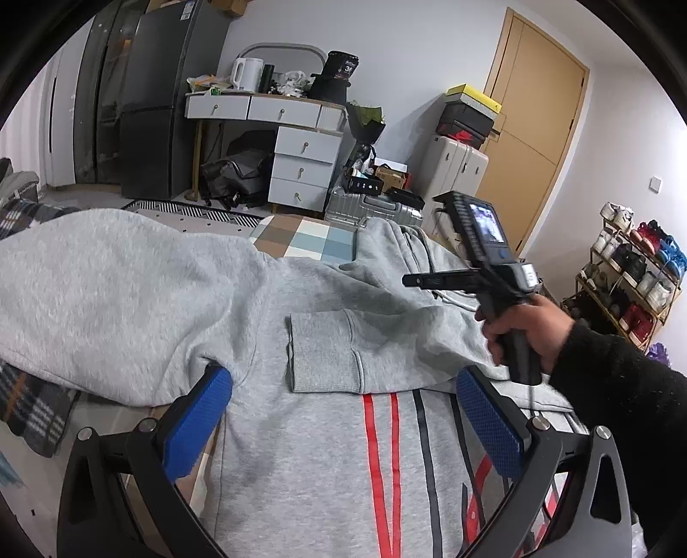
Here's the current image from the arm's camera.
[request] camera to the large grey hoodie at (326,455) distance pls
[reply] 8.1 inches or so.
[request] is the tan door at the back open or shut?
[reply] the tan door at the back looks shut.
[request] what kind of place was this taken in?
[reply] it's a lived-in room at home, with a fridge, a white desk and a shoe rack around.
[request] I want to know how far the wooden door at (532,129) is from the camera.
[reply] Somewhere near 51.9 inches.
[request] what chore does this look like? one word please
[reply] folding
